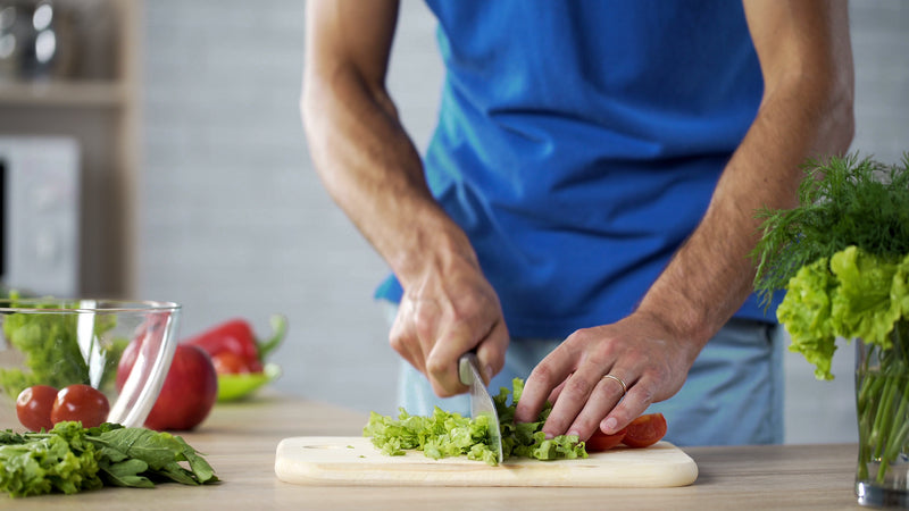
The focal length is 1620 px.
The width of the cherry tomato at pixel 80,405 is 0.04 m.
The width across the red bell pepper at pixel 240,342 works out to 0.07 m.
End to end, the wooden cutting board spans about 0.32 m.
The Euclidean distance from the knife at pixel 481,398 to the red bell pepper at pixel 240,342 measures 0.80 m.
